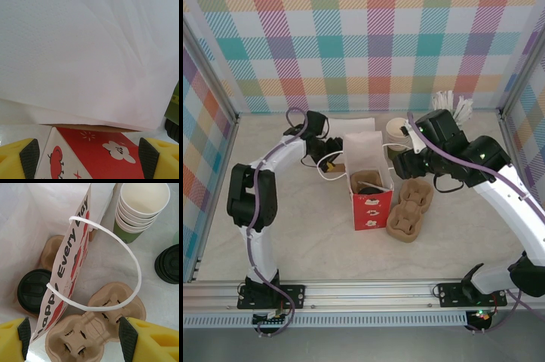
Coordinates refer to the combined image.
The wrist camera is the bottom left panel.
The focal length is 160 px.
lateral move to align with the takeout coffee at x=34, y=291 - Left: 7.5 cm
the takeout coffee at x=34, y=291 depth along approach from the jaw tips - 18.7 cm
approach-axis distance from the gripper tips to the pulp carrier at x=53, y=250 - 32.2 cm
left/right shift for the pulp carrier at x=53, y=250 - Left: 5.2 cm
